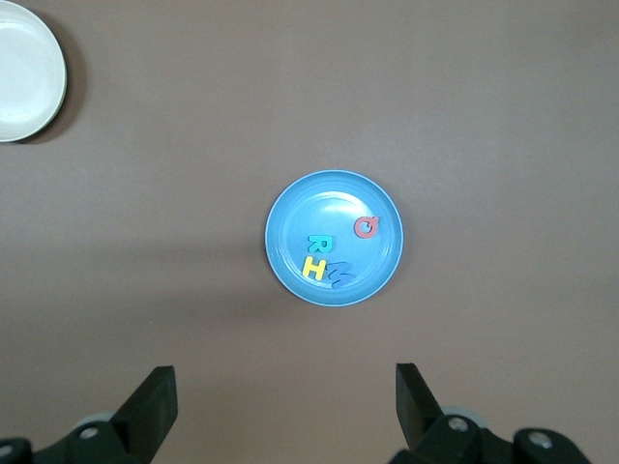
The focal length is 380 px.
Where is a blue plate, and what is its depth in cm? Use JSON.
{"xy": [334, 237], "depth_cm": 55.5}
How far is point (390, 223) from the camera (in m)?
0.544
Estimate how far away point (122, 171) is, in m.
0.565
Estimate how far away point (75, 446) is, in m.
0.097
